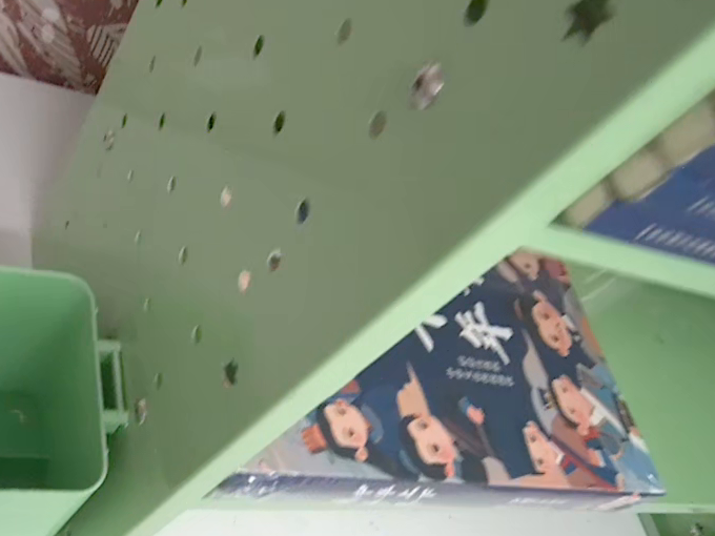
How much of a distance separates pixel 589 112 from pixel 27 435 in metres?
0.291

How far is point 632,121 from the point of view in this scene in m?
0.133

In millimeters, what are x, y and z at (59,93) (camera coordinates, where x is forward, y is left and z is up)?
(483, 211, 116)

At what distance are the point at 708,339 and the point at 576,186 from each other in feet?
1.508

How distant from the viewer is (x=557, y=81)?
0.140 metres

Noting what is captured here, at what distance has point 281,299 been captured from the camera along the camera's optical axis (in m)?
0.192

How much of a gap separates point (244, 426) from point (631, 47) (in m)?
0.122

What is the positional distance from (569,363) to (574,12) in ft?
0.857

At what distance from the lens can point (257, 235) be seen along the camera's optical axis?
206mm

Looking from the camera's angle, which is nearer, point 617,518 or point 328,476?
point 328,476

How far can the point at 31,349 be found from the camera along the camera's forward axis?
301 millimetres

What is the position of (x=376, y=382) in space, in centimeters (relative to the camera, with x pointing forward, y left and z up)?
(28.3, -0.5, -4.2)

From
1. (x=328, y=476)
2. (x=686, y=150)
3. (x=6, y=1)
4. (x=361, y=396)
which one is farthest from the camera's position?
(x=6, y=1)

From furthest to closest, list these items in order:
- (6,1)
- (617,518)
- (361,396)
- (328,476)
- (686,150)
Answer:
(617,518) > (6,1) > (361,396) > (328,476) > (686,150)

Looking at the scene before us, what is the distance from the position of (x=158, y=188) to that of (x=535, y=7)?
16.0cm

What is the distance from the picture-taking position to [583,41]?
137 mm

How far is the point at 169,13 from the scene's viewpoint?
279 mm

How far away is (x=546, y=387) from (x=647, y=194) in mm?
226

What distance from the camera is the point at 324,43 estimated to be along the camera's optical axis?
19.5 centimetres

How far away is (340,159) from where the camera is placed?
0.183m

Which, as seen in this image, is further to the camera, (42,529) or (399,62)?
(42,529)

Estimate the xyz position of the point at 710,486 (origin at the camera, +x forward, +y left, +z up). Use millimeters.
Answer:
(451, -191, -119)
